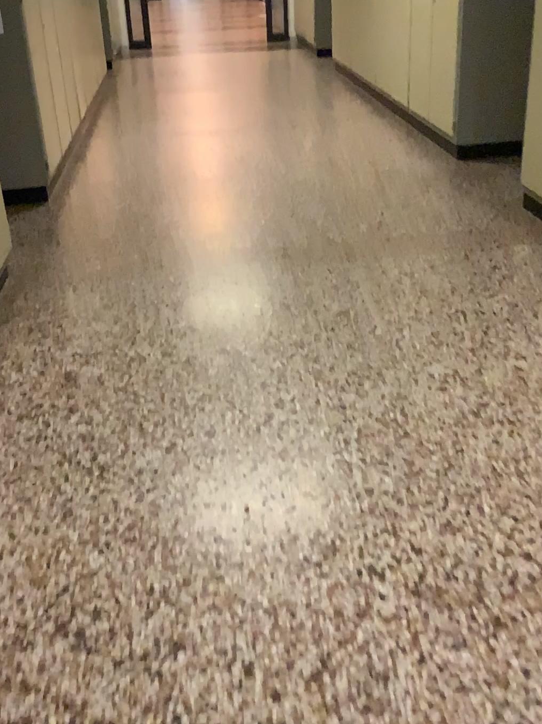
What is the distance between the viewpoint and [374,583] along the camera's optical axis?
2015 mm

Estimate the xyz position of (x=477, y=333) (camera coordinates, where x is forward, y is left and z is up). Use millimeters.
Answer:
(3230, -785, 107)

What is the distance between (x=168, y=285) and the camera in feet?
12.4

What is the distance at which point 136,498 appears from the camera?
7.75ft

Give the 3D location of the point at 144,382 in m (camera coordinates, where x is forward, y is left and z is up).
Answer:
(2.99, 0.44, -0.07)

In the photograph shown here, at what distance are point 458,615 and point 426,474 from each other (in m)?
0.56

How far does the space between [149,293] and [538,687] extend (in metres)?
2.45

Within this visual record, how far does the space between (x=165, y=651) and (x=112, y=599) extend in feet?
0.72

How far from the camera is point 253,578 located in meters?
2.04

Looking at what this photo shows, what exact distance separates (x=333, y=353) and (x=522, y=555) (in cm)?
122

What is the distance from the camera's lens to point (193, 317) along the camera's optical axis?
11.4ft

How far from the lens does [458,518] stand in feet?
7.30

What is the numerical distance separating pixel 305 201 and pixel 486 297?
1638 mm

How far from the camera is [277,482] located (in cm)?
241

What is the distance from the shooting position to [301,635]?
73.6 inches

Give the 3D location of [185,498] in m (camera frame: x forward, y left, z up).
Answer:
(2.35, 0.24, -0.38)

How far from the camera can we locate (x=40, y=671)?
5.89 feet
